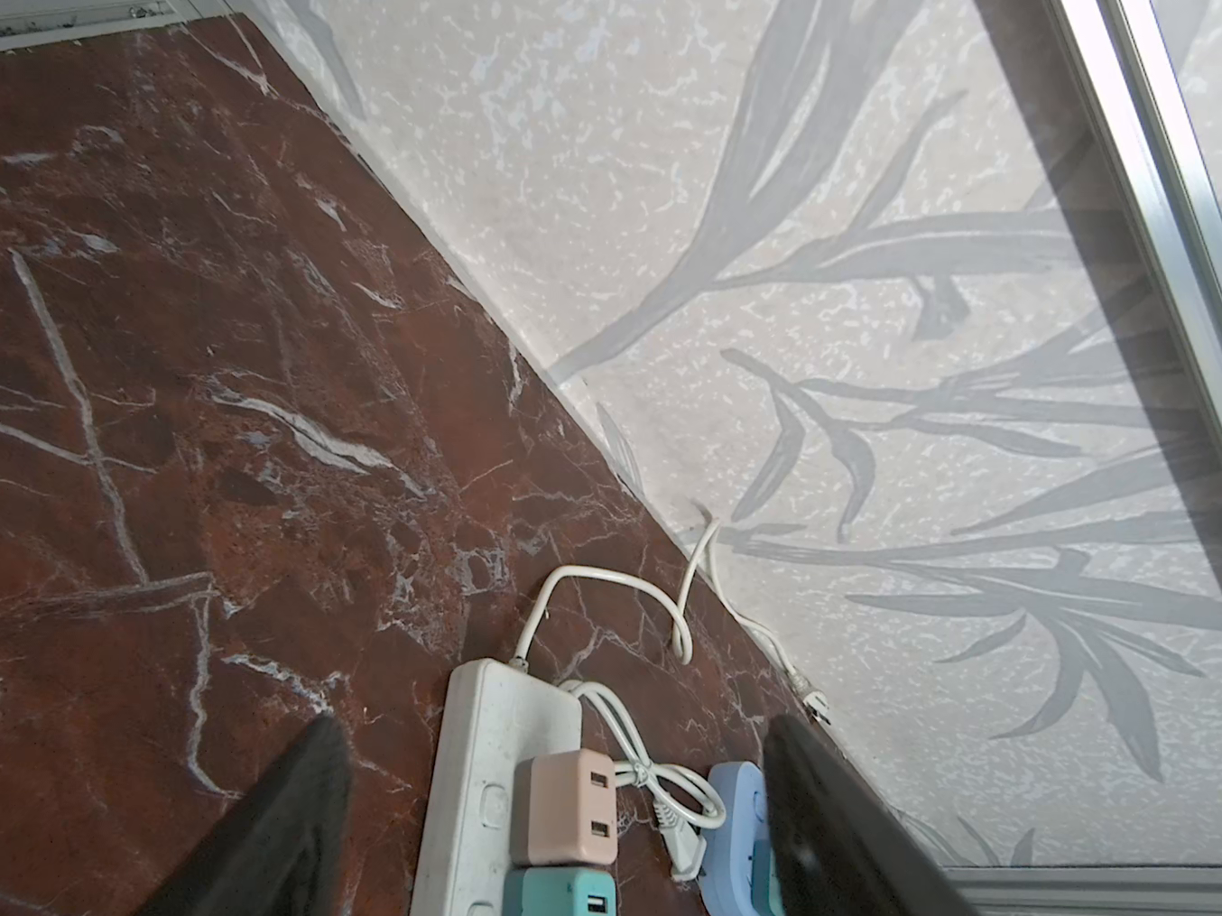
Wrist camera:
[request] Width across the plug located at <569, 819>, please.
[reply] Close to 4.8 centimeters.
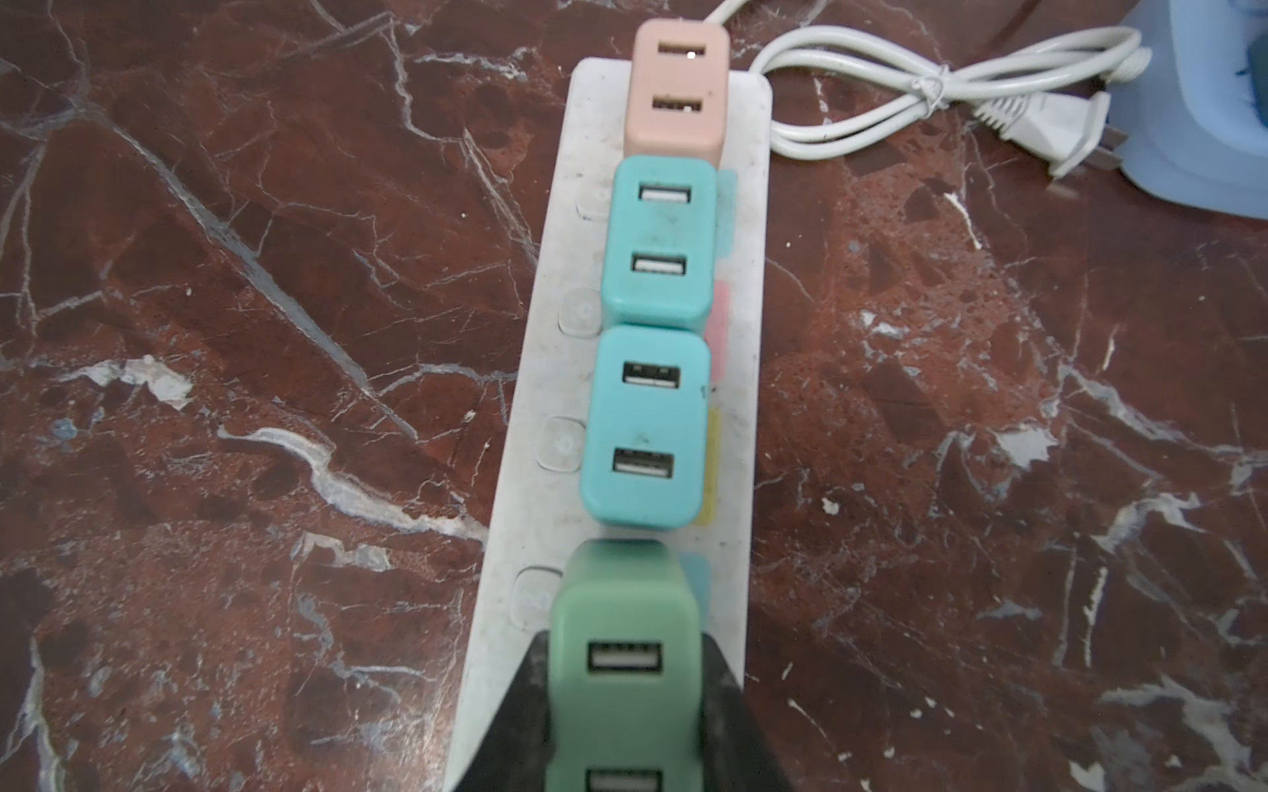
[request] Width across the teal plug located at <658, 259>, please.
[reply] Close to 2.5 centimeters.
